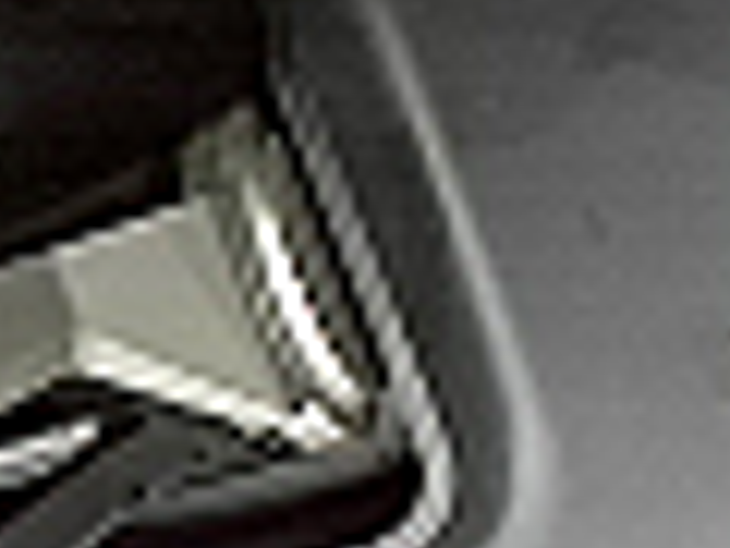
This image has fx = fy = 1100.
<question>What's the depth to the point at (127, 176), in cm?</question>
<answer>36.8 centimeters</answer>
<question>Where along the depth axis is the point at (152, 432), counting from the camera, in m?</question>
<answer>0.297 meters</answer>
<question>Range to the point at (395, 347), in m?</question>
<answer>0.387 meters</answer>
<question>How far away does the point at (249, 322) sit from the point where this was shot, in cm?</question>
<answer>33.5 centimeters</answer>
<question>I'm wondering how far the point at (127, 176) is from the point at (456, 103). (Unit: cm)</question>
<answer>12.1 centimeters</answer>
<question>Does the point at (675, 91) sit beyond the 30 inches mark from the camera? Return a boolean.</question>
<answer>False</answer>
